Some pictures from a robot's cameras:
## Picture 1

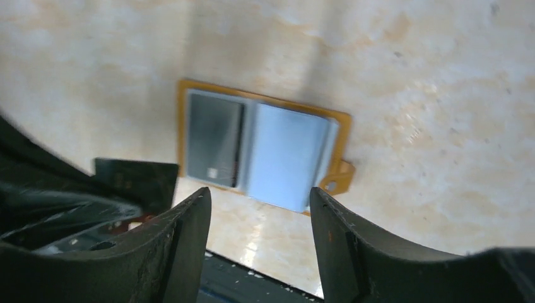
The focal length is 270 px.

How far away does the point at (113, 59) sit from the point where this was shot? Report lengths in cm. roughly 26.7 centimetres
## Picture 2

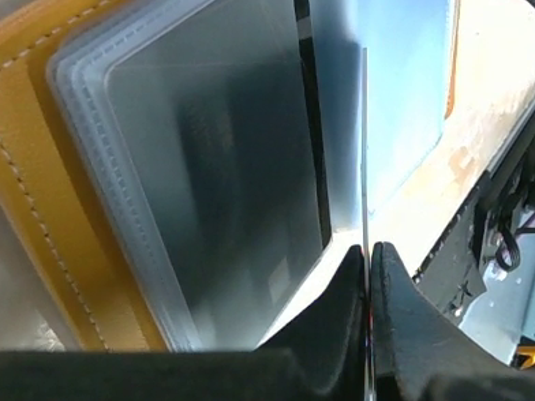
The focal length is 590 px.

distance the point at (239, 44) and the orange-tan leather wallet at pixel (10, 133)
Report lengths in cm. roughly 4.3 centimetres
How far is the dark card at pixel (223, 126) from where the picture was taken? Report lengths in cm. roughly 11.5 centimetres
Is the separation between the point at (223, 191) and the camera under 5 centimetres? no
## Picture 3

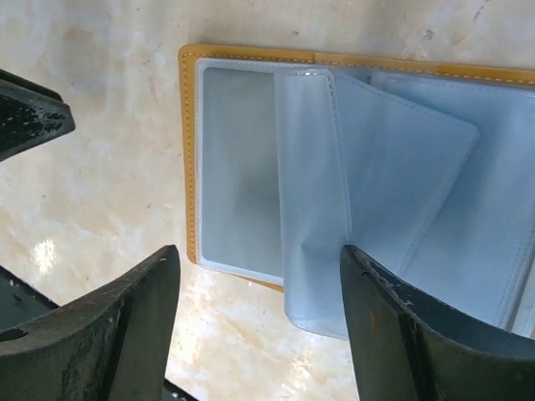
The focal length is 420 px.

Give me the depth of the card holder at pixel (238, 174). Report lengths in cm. roughly 17.5 centimetres
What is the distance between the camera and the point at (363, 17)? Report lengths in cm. roughly 14.5 centimetres
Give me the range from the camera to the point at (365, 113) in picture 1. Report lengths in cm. roughly 22.1 centimetres
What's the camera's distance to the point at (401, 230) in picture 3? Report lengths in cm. roughly 14.8 centimetres
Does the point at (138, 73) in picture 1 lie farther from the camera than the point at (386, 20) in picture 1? yes
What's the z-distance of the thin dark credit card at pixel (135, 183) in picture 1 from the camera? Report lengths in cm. roughly 20.4 centimetres
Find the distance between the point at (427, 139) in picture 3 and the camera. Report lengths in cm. roughly 13.7 centimetres
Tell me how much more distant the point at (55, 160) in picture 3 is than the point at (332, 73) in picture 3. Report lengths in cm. roughly 10.4 centimetres
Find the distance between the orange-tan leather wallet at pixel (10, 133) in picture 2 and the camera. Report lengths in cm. roughly 8.6 centimetres
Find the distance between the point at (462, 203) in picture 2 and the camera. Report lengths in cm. roughly 33.4 centimetres
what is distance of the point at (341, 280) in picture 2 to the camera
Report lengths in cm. roughly 11.6 centimetres
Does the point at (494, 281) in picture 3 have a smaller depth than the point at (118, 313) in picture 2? no
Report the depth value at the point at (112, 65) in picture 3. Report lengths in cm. roughly 20.1 centimetres
